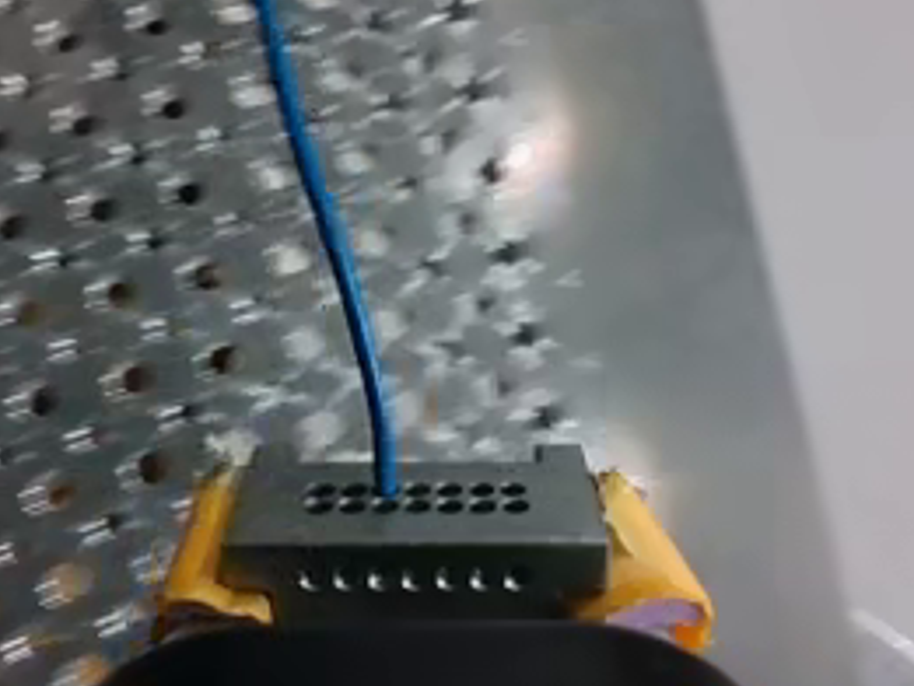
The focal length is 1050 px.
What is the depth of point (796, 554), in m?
0.249
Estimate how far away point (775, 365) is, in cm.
25.4
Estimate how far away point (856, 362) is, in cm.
26.5
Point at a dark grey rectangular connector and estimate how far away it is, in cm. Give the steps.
Position in the image: (481, 547)
Endpoints: (228, 536), (603, 531)
Size in pixels = √((603 − 228)² + (536 − 531)²) = 375 px
Actual size ≈ 4.1 cm
Depth = focal length × actual size ÷ size in pixels = 1050 × 4.1 ÷ 375 = 11.5 cm
